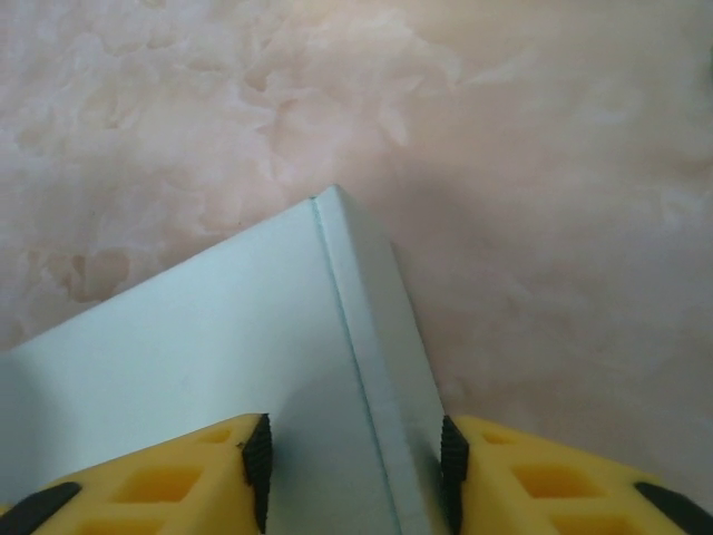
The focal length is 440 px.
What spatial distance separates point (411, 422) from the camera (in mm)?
88

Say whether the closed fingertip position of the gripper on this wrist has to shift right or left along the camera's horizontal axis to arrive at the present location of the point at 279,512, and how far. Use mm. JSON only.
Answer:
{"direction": "left", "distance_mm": 17}

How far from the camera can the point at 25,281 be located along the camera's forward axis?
8.41 inches

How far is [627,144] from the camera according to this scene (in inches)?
4.61

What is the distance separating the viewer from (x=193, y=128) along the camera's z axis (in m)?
0.19

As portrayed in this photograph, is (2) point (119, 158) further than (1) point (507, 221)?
Yes

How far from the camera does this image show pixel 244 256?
107mm

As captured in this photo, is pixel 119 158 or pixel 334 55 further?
pixel 119 158

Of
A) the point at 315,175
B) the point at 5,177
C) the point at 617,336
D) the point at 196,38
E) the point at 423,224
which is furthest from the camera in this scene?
the point at 5,177

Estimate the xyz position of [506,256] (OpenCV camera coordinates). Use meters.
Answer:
(0.042, -0.004, 0.124)

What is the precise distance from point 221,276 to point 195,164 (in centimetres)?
9.3

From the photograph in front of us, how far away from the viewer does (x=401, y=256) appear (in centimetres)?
13.6

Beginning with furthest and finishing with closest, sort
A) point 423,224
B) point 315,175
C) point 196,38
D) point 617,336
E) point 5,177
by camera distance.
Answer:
point 5,177, point 196,38, point 315,175, point 423,224, point 617,336

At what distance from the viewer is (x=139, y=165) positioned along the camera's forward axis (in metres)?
0.20

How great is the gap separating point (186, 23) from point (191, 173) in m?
0.08

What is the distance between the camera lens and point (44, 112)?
24.1cm

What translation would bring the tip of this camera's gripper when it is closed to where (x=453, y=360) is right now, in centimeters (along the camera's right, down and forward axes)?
(2.7, -1.0, 3.0)

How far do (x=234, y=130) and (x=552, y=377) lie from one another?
0.15 meters

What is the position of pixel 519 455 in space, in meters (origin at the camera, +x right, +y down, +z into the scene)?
(0.027, 0.030, 0.071)

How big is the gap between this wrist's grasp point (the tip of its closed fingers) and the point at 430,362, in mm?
39

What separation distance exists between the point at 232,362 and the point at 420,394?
0.04 meters

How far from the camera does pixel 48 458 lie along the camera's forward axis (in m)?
0.12

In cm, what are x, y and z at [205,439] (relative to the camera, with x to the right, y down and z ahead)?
(-2.7, 3.0, 7.8)

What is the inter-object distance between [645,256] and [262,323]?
9.6 centimetres

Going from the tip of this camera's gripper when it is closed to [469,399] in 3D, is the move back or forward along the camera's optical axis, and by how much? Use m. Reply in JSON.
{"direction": "forward", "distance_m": 0.026}

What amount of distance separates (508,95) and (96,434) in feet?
0.50

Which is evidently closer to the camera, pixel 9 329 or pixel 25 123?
pixel 9 329
